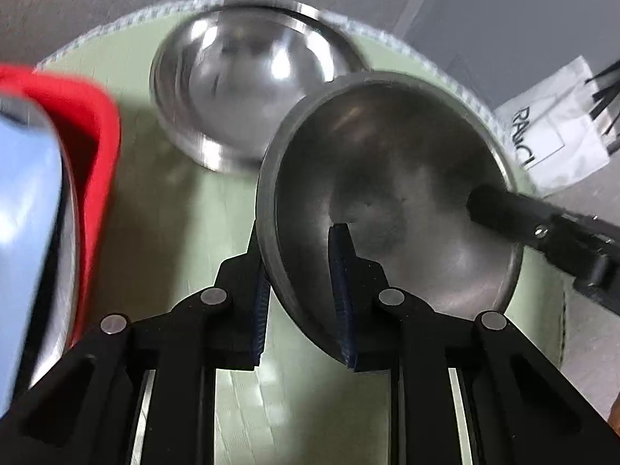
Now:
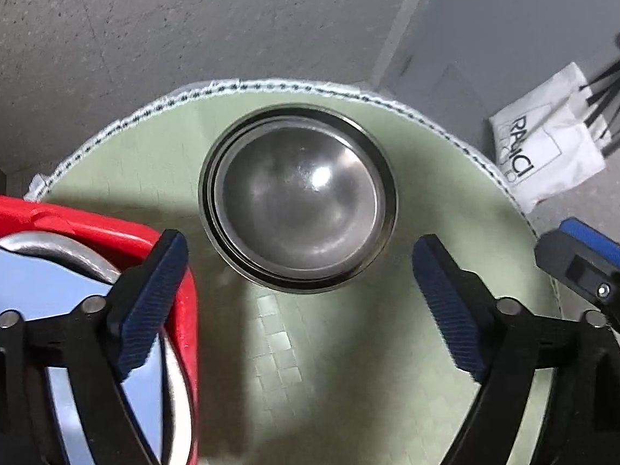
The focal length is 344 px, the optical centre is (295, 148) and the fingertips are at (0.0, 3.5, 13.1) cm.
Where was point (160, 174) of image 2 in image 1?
[129, 76]
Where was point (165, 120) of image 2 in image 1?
[144, 31]
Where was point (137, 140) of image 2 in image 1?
[114, 46]
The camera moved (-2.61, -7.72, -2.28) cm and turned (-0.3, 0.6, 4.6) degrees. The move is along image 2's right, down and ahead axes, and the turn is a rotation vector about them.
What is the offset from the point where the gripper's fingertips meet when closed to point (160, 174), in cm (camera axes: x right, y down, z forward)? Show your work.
Match in image 1: (129, 76)
Lens distortion: too large to triangulate
Depth ~ 30.4 cm
Right of the camera ~ -12.7 cm
Down from the camera ~ 2.4 cm
From the fingertips = (right, down, depth) - fingertips = (-12.7, 2.4, 30.4) - (0.0, 3.5, 13.1) = (-12.7, -1.1, 17.3) cm
Would closing now pinch that exact spot? no
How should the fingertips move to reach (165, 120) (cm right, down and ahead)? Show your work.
Match in image 1: (144, 31)
Lens distortion: too large to triangulate
Depth ~ 33.2 cm
Right of the camera ~ -13.3 cm
Down from the camera ~ -2.9 cm
From the fingertips = (right, down, depth) - fingertips = (-13.3, -2.9, 33.2) - (0.0, 3.5, 13.1) = (-13.3, -6.4, 20.1) cm
Would closing now pinch that exact spot? no
